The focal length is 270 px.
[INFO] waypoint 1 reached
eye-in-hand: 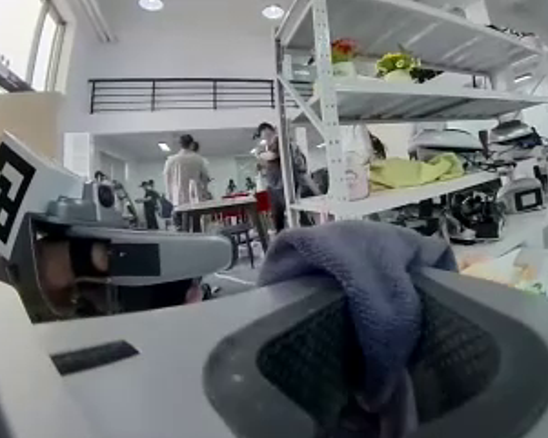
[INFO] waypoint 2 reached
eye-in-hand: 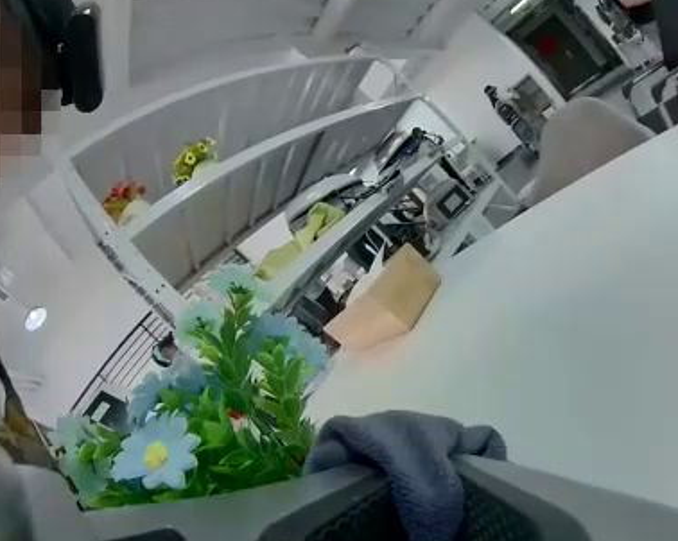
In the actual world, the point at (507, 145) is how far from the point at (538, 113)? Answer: Around 0.93 metres
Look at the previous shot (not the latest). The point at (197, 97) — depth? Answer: Around 6.48 metres
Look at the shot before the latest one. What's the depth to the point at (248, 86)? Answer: Around 6.62 metres
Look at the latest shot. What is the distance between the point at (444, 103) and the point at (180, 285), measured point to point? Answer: Around 5.42 metres
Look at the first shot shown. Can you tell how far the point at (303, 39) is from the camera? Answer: Around 1.24 metres
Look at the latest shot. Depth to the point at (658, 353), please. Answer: Around 0.06 metres
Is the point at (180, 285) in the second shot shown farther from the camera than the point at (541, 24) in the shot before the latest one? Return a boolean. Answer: False
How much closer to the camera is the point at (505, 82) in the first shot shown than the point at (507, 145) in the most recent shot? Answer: 2.87 metres
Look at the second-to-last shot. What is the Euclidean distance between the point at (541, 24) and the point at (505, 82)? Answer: Around 2.04 metres
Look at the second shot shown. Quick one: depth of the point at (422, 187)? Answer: Around 2.30 metres
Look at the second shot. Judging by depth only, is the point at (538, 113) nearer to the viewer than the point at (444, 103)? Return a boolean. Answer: True
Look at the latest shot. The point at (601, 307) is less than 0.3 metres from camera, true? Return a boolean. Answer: True
